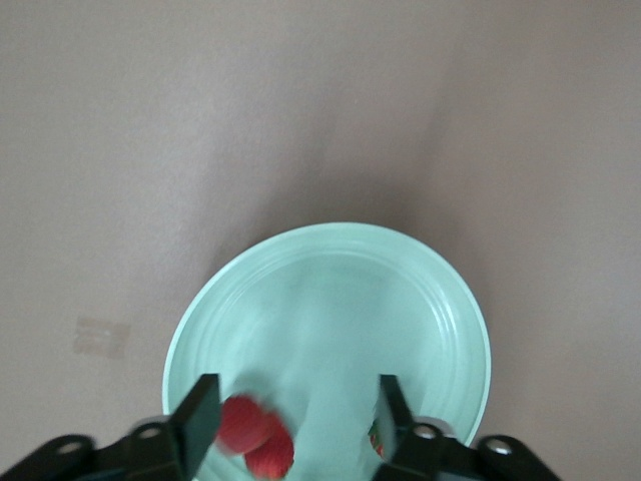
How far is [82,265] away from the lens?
8.80 inches

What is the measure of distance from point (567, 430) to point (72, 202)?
0.371m

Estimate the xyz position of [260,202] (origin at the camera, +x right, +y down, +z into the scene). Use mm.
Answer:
(-38, -25, 234)

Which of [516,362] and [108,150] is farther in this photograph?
[516,362]

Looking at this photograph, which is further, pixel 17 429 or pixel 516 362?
pixel 516 362

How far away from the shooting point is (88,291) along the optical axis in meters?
0.226

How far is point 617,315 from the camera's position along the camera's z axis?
0.282m

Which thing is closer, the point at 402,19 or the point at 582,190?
the point at 402,19

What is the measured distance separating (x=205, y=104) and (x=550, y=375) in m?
0.297

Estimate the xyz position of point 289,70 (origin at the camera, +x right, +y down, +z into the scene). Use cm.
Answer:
(-2.0, -10.2, 22.7)

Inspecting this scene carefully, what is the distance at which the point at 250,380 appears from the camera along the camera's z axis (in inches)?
9.56

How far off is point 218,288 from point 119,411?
106mm

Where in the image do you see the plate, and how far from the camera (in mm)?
(331, 302), 244 mm

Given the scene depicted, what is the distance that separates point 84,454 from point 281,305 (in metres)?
0.144

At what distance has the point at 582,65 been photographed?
0.254 m

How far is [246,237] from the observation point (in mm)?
235

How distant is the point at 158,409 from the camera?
0.241 metres

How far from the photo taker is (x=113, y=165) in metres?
0.219
